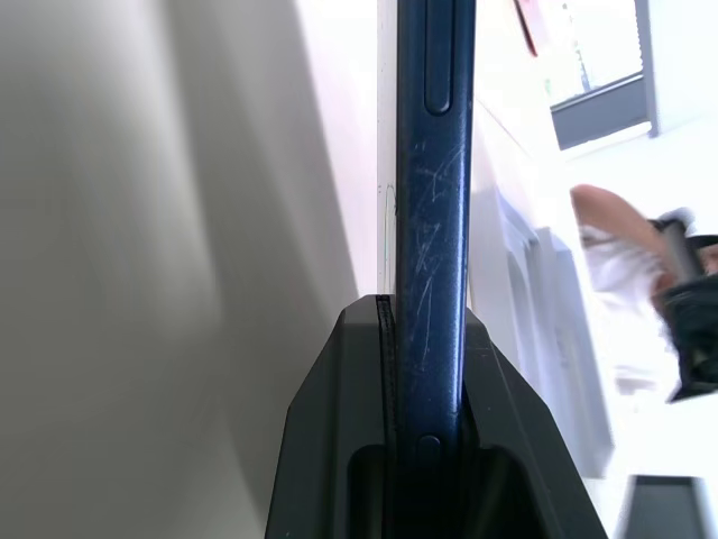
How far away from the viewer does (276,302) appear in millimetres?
107

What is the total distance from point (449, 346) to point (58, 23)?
0.089 metres

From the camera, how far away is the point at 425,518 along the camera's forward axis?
6.2 cm

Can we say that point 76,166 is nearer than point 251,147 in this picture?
Yes

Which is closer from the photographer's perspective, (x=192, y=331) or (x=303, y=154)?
(x=192, y=331)

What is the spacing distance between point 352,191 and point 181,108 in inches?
2.52

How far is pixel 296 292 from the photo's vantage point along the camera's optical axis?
4.50 inches

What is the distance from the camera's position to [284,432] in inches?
2.42

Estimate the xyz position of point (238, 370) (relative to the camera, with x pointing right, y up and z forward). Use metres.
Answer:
(-0.025, -0.021, 0.093)

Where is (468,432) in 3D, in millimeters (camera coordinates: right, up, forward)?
(15, -22, 61)

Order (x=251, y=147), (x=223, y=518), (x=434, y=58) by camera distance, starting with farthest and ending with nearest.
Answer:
1. (x=251, y=147)
2. (x=223, y=518)
3. (x=434, y=58)

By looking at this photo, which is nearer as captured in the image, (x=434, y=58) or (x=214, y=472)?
(x=434, y=58)

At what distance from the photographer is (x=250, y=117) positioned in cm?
11.5

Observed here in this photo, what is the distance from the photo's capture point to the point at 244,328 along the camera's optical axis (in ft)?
0.319

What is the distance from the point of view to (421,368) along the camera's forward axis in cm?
6.0

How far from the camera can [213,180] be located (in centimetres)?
10.1

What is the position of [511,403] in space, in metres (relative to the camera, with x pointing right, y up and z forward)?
(0.022, -0.019, 0.065)

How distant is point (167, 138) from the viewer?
9.4 centimetres

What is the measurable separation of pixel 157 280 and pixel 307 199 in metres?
0.054

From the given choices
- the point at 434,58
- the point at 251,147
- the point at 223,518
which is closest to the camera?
the point at 434,58

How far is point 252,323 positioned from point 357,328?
0.106ft

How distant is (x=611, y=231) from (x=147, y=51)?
109.3 cm

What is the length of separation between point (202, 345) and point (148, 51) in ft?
0.211
